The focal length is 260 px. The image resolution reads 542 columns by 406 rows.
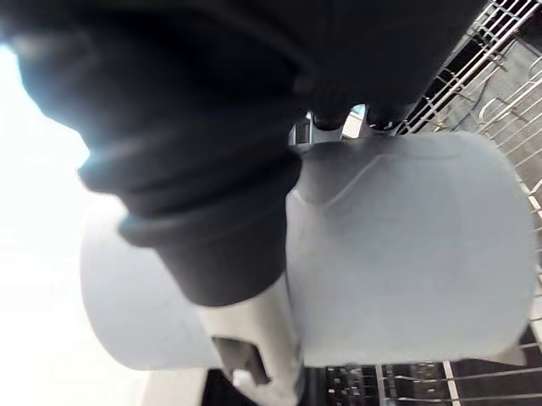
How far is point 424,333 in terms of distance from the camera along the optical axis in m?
0.09

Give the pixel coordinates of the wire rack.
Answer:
[499, 68]

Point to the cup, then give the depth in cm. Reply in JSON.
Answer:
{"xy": [406, 255], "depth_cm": 8.8}

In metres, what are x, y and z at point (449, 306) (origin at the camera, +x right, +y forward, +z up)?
(0.063, 0.087, -0.032)

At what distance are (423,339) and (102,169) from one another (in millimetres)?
107

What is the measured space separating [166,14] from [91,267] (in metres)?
0.09

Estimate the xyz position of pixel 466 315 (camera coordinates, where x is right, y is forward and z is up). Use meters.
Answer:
(0.069, 0.087, -0.035)

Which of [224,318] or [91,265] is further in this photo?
[91,265]

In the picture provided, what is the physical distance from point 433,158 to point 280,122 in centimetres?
7.2

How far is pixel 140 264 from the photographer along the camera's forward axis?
9.3 cm

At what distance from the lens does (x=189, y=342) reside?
3.86 inches

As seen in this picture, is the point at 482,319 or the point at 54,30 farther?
the point at 482,319

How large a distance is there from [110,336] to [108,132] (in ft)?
0.28

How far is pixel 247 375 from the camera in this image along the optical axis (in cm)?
8.1

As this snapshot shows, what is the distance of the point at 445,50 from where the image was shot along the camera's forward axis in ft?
0.20

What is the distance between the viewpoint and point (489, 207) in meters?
0.09

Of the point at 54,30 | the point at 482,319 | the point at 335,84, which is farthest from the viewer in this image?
the point at 482,319

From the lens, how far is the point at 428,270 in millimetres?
88

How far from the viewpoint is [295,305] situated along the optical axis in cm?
9.1
